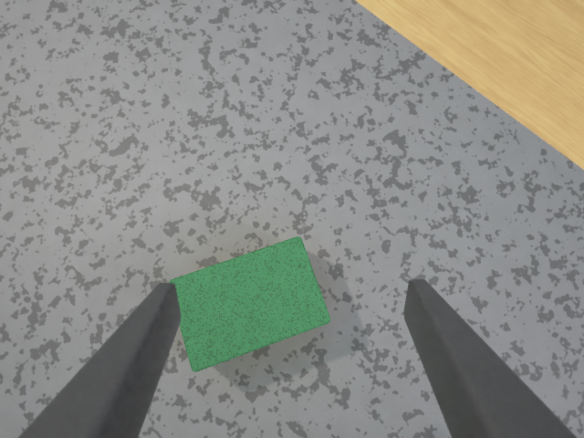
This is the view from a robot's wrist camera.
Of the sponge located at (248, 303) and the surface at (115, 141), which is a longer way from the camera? the surface at (115, 141)
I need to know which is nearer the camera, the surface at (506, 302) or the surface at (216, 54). the surface at (506, 302)
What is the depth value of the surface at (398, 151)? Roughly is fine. 0.30 m
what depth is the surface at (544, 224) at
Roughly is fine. 0.29 m
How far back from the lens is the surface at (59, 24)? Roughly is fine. 0.33 m
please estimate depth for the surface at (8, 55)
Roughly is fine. 0.32 m
